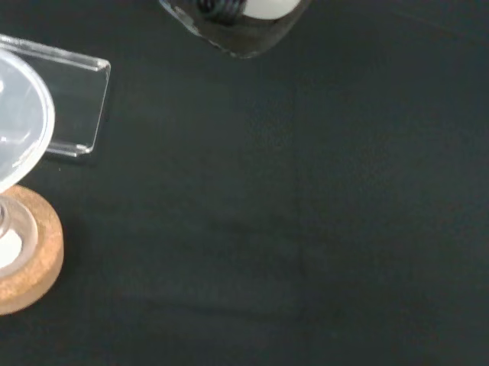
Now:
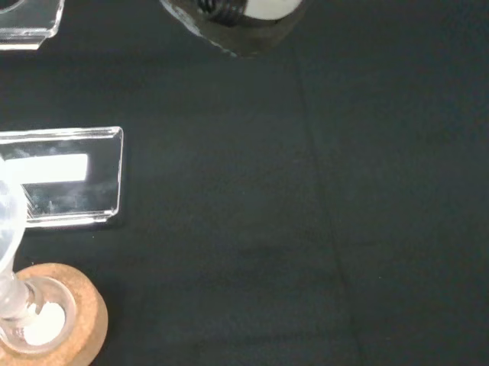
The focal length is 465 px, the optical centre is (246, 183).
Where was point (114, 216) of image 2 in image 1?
[88, 153]
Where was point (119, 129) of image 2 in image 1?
[107, 64]
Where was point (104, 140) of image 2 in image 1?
[88, 71]
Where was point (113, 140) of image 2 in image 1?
[98, 74]
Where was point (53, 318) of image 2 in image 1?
[9, 244]
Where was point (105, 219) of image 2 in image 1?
[75, 154]
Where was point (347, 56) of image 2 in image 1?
[340, 60]
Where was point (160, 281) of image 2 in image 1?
[124, 231]
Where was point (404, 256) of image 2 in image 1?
[358, 260]
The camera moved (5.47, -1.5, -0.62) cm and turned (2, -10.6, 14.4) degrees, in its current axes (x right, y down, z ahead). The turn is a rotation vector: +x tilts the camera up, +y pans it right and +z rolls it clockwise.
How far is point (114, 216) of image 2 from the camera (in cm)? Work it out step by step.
Same point in image 1: (88, 153)
Lens distortion: small
Without the rotation = (88, 153) rotated by (-2, 10.6, -14.4) degrees = (178, 198)
Shift in x = 178 - 114 = 64 px
Pixels from centre = 178 - 246 = -68 px
Depth = (focal length * move right - pixels from centre * move ahead) / shift = (465 * 5.47 - (-68) * (-0.62)) / 64 = (2543.55 - 42.16) / 64 = 2501.39 / 64 = 39.1 cm
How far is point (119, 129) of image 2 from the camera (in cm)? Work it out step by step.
Same point in image 1: (107, 64)
Lens distortion: small
Without the rotation = (107, 64) rotated by (-2, 10.6, -14.4) degrees = (175, 111)
Shift in x = 175 - 119 = 56 px
Pixels from centre = 175 - 246 = -71 px
Depth = (focal length * move right - pixels from centre * move ahead) / shift = (465 * 5.47 - (-71) * (-0.62)) / 56 = (2543.55 - 44.02) / 56 = 2499.53 / 56 = 44.6 cm
